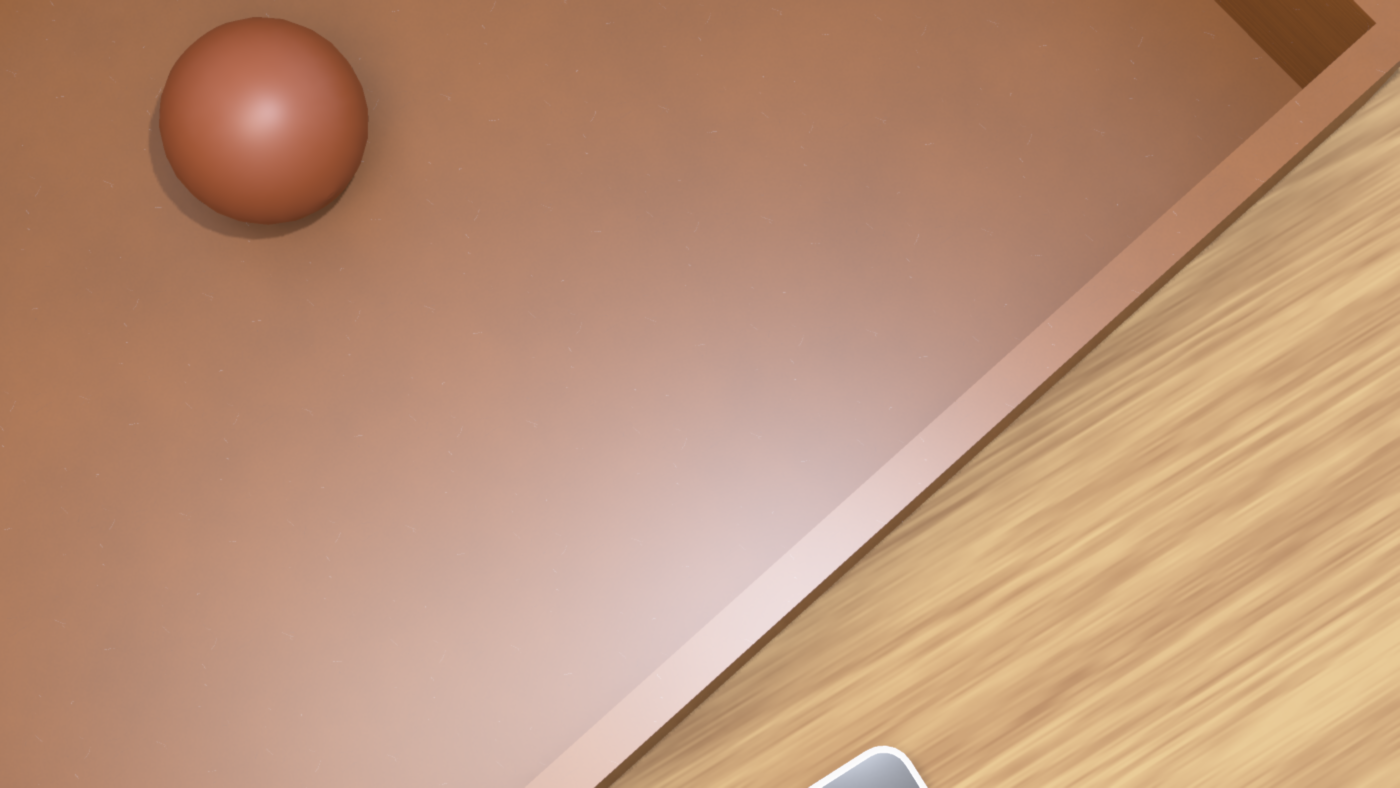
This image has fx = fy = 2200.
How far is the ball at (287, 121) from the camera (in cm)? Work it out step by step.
Actual span ≈ 6.5 cm
Endpoints: (159, 121), (367, 121)
Apparent span = 367 - 159 = 208 px
Distance from the camera = focal length · actual span / apparent span = 2200 · 6.5 / 208 = 68.8 cm
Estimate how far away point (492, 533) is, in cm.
72.3
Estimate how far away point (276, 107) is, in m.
0.683
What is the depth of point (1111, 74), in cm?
75.5
